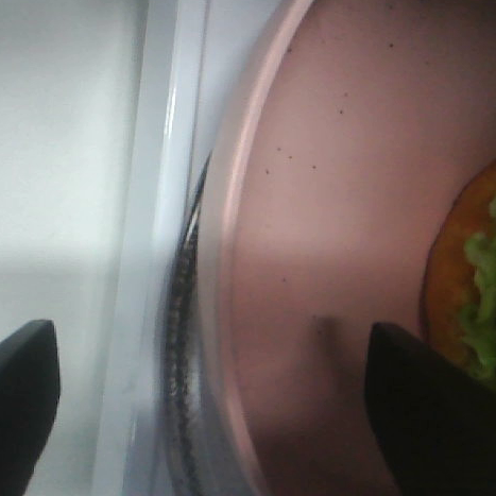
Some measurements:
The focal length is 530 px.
In the pointing direction, the distance still to close between the jaws and the orange-bunned burger at <485, 268> is 3.8 cm.
Relative to the jaws, the side-to-side position of the orange-bunned burger at <485, 268> is 7.9 cm to the right.
